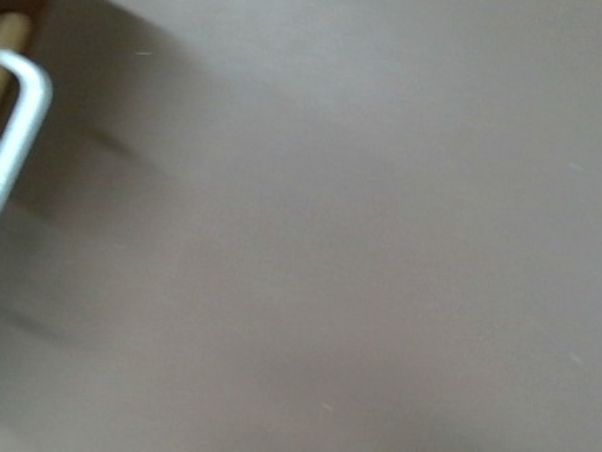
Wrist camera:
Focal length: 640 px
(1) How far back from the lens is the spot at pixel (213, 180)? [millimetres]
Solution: 507 mm
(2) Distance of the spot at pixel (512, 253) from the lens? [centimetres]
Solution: 49 cm
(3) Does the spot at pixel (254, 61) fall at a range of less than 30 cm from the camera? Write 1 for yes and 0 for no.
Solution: 0
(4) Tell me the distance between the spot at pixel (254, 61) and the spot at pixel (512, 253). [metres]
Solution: 0.24 m
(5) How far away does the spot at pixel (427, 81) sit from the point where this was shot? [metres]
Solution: 0.49 m
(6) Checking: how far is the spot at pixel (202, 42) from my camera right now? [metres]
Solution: 0.50 m
